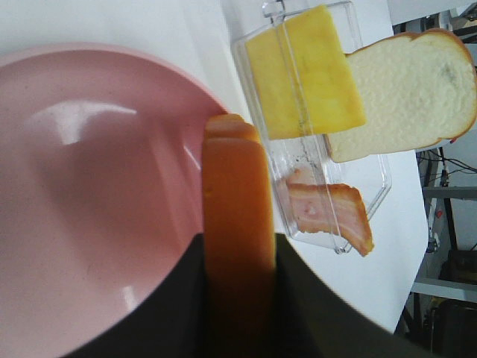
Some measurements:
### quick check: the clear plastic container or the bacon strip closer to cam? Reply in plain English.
Closer: the bacon strip

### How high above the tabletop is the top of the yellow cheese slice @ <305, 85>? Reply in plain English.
It reaches 86mm.

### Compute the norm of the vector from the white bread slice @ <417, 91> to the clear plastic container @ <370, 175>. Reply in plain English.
Around 100mm.

